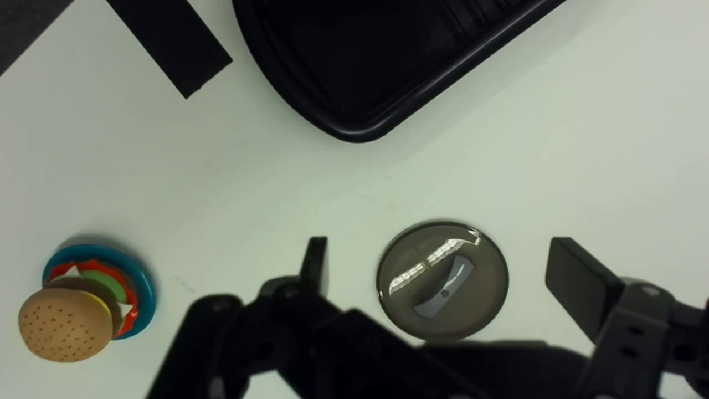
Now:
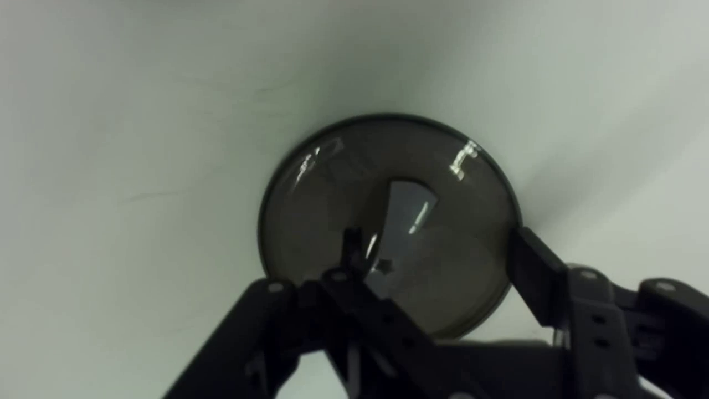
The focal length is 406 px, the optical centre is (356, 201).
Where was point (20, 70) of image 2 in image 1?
[273, 172]
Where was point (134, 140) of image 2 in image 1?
[318, 214]
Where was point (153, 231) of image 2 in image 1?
hidden
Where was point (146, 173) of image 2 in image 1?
[318, 231]
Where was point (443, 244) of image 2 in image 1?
[458, 292]
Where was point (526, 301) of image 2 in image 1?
on the gripper
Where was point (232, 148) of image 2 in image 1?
[367, 228]
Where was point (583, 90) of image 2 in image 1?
[533, 235]
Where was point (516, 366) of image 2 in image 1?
on the gripper
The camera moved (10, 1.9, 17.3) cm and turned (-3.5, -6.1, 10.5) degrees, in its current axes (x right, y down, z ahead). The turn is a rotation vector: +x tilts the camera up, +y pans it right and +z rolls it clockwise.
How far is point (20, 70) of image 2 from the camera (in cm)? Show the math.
In image 1: (273, 172)
Lens distortion: small
With the camera's turn undone = (273, 172) rotated by (3.5, 6.1, -10.5) degrees = (311, 159)
Shift in x = 311 − 20 = 291 px
Pixels from centre = 311 − 356 = -45 px
Depth = (focal length × move right − pixels from centre × move ahead) / shift = (406 × 10 − (-45) × 17.3) / 291 = (4060 − (-778.5)) / 291 = 4838.5 / 291 = 16.6 cm
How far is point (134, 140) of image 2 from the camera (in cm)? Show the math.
In image 1: (318, 214)
Lens distortion: small
With the camera's turn undone = (318, 214) rotated by (3.5, 6.1, -10.5) degrees = (362, 192)
Shift in x = 362 − 134 = 228 px
Pixels from centre = 362 − 356 = 6 px
Depth = (focal length × move right − pixels from centre × move ahead) / shift = (406 × 10 − 6 × 17.3) / 228 = (4060 − 103.8) / 228 = 3956.2 / 228 = 17.4 cm
